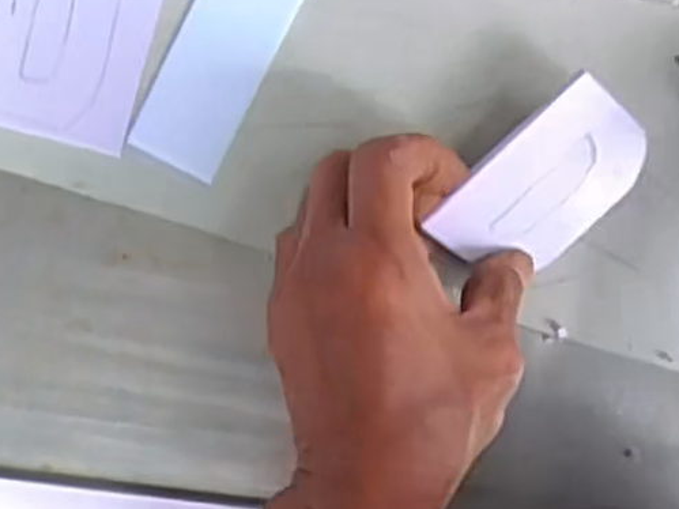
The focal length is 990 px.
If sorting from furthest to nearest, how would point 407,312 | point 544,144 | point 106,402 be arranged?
point 106,402, point 544,144, point 407,312

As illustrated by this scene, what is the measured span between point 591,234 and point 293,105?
132mm

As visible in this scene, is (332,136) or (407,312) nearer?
(407,312)

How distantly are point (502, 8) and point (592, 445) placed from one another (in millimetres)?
185

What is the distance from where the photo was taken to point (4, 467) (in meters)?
0.422

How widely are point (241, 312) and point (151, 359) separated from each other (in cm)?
4.3

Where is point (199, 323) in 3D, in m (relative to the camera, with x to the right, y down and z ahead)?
(-0.058, 0.028, 0.406)

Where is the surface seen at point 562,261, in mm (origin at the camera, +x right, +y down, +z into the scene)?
(90, 3, 403)

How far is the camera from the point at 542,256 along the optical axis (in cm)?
39.7

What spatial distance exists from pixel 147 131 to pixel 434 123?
0.116 metres

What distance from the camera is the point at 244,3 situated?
38.7cm

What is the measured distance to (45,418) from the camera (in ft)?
1.367

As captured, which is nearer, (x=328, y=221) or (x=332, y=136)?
(x=328, y=221)

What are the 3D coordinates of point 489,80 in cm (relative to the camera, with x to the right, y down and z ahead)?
(6.0, -6.9, 39.3)

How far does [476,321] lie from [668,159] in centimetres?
11.6

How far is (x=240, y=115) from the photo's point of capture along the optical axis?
0.395m

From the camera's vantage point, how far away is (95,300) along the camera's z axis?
0.406m

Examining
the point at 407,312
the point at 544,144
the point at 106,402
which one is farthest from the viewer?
the point at 106,402

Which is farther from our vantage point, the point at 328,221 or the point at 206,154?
the point at 206,154

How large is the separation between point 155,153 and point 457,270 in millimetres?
130

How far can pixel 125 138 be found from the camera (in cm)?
39.6

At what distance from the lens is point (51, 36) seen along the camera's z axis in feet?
1.278

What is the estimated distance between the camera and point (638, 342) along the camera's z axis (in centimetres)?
40.8
